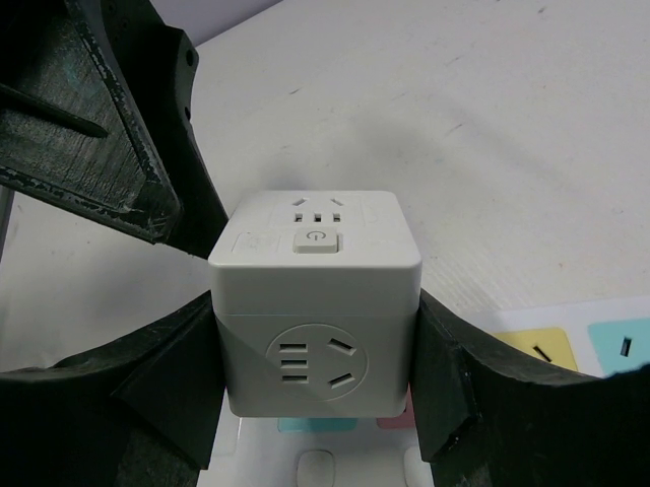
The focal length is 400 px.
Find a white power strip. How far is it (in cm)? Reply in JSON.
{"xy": [568, 344], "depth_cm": 15.0}
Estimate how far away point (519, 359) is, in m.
0.078
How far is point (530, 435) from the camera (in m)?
0.055
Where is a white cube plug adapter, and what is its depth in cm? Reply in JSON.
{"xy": [314, 304], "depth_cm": 10.7}
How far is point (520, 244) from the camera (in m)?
0.213
